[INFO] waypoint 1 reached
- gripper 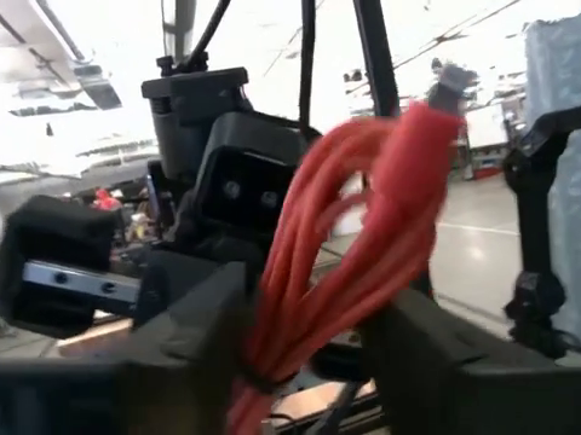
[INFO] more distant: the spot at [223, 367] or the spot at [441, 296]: the spot at [441, 296]
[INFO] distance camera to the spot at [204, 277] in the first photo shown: 167 mm
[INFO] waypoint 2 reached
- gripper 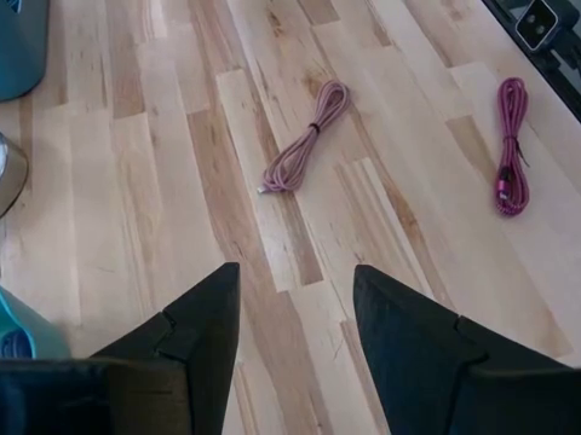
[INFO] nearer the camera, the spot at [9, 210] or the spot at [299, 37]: the spot at [9, 210]
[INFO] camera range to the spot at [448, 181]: 408 mm
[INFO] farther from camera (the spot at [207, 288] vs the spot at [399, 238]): the spot at [399, 238]
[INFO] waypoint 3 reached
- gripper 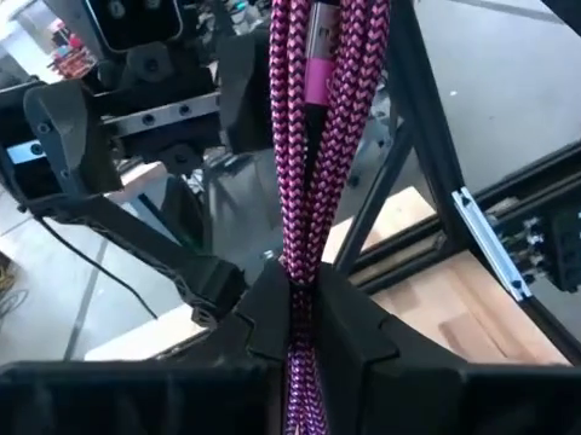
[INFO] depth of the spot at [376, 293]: 614 mm
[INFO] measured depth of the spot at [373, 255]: 640 mm
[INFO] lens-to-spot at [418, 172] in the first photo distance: 69 mm
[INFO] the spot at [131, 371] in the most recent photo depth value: 34 mm
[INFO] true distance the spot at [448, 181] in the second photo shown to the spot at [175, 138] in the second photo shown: 296 mm
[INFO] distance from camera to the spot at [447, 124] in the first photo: 66 mm
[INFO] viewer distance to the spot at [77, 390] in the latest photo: 34 mm
